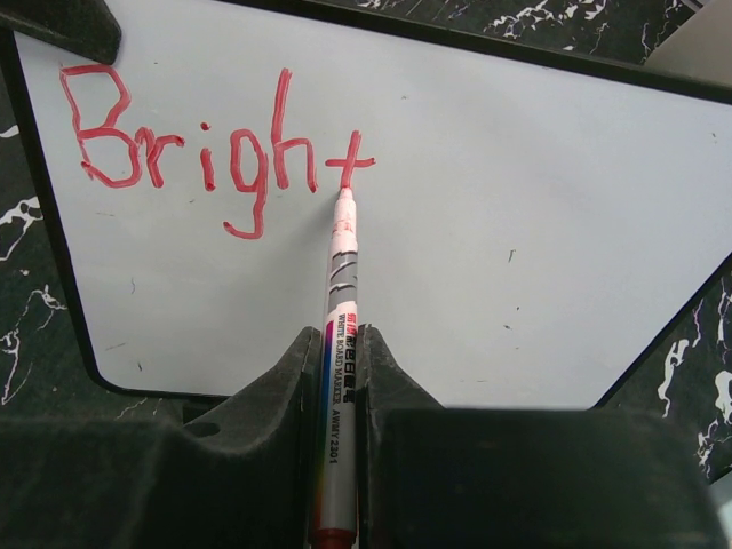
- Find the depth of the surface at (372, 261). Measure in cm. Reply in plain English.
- The distance between the lens and the surface at (372, 261) is 21.5 centimeters.
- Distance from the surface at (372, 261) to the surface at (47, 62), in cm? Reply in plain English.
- The actual distance between the surface at (47, 62) and the surface at (372, 261) is close to 13.4 centimeters.
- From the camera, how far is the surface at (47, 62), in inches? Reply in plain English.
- Measured from the camera, the surface at (47, 62) is 6.0 inches away.
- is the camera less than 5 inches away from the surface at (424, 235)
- no
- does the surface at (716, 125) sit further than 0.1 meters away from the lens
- yes
